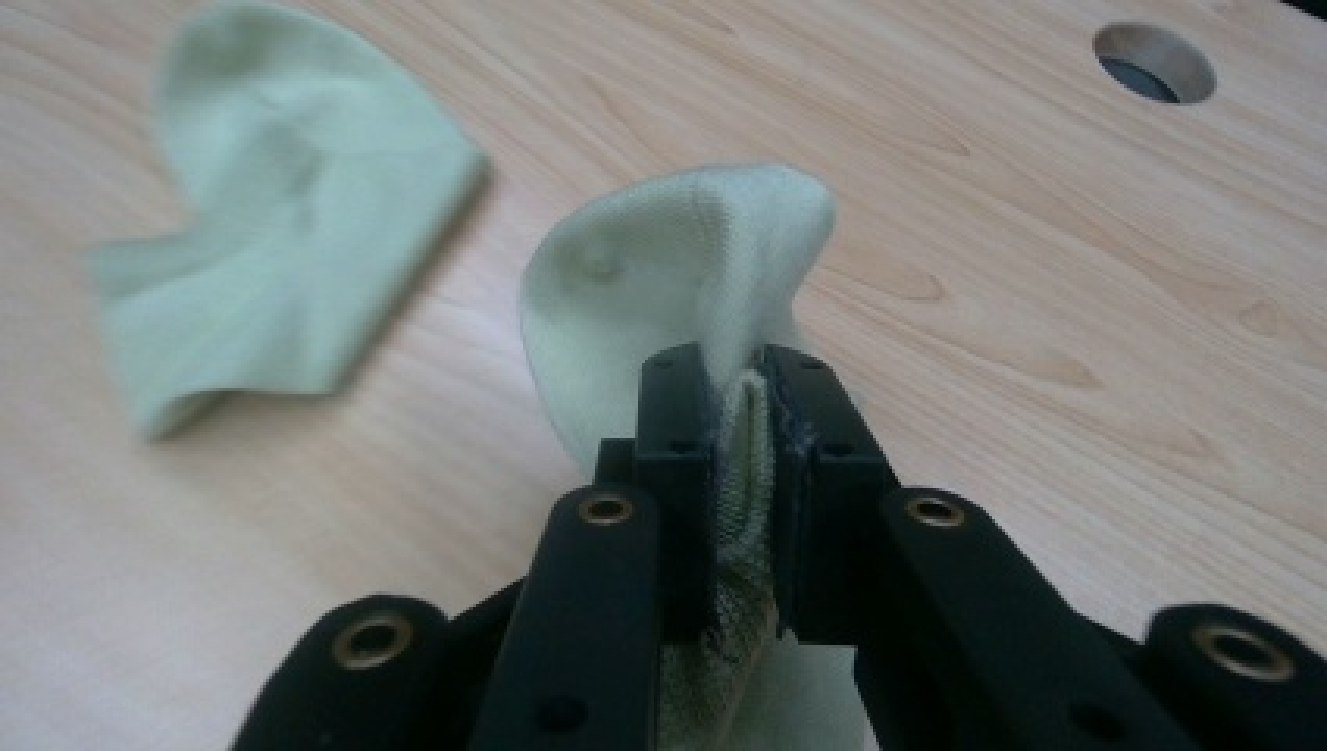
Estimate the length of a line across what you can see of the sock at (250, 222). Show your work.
Physical size: about 12.9 cm
Edge pixels: (129, 405), (369, 45)
Apparent size = sqrt((369 - 129)^2 + (405 - 45)^2) = 433 px
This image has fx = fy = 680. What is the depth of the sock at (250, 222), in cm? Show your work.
Depth = focal length * physical size / apparent size = 680 * 12.9 / 433 = 20.3 cm
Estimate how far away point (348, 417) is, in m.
0.171
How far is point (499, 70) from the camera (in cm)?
23.2
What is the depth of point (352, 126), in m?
0.205
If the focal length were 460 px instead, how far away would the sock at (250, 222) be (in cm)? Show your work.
Depth = focal length * physical size / apparent size = 460 * 12.9 / 433 = 13.7 cm
